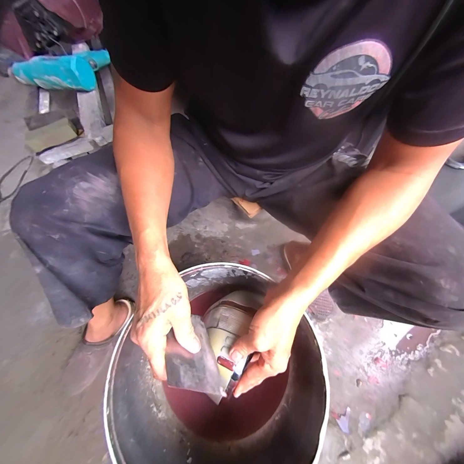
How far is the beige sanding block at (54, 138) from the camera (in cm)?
45.9
